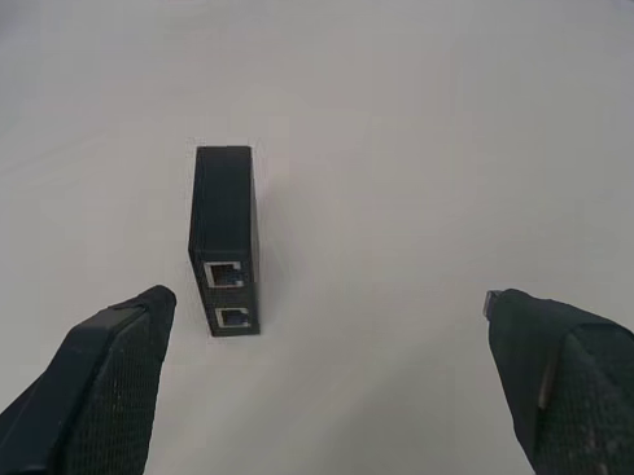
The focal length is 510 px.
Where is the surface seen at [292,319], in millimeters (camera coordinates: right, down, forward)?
(-9, 31, 190)

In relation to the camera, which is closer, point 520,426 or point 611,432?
point 611,432

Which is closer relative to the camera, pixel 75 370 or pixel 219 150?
pixel 75 370

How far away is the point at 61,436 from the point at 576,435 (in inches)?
2.67

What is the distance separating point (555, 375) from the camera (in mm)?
77

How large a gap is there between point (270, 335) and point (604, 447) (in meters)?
0.132

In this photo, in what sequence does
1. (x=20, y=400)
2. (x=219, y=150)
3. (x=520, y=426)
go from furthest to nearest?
(x=219, y=150)
(x=520, y=426)
(x=20, y=400)

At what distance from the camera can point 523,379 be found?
0.087 m

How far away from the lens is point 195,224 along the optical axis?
0.527ft

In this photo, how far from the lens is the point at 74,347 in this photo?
0.070 metres

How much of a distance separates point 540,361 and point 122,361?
64mm

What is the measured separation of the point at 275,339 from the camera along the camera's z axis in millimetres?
185

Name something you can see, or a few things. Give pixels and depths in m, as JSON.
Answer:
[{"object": "box", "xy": [223, 237], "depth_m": 0.157}]

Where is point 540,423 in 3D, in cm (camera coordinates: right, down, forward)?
(3.5, 3.0, 8.1)

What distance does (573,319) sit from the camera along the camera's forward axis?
7.8 cm

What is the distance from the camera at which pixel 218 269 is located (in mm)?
159

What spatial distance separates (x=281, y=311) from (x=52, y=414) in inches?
5.37

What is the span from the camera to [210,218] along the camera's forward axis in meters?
0.163
